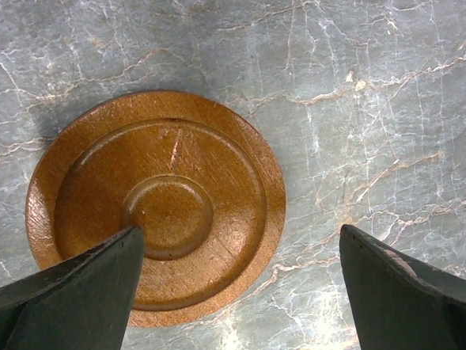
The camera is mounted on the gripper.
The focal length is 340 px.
Query: Along the approach direction, how far must the gripper still advance to reach the orange coaster at (160, 165)?
a: 4.9 in b: 0.7 in c: 1.4 in d: 2.6 in
Result: b
Query: is it lined up with the orange coaster at (160, 165) within 2 in or not
a: No b: Yes
Result: b
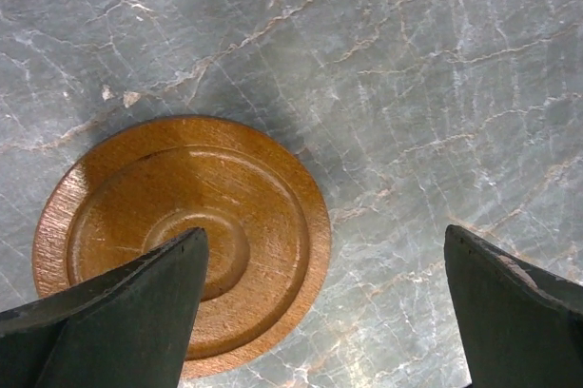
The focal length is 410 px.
Query: Along the approach direction, how far must the gripper still advance to reach the orange-brown coaster at (186, 172)? In inches, please.
Result: 0.8 in
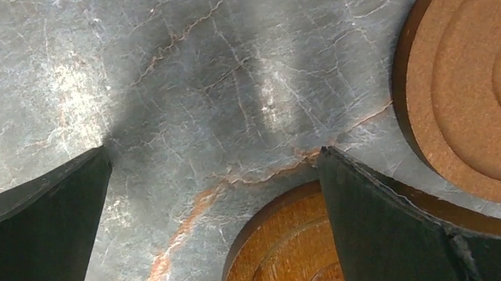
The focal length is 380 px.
Query: Along the approach direction, how far must the gripper still advance to reach the orange-brown coaster at (489, 80)? In inches, please.
Result: 0.6 in
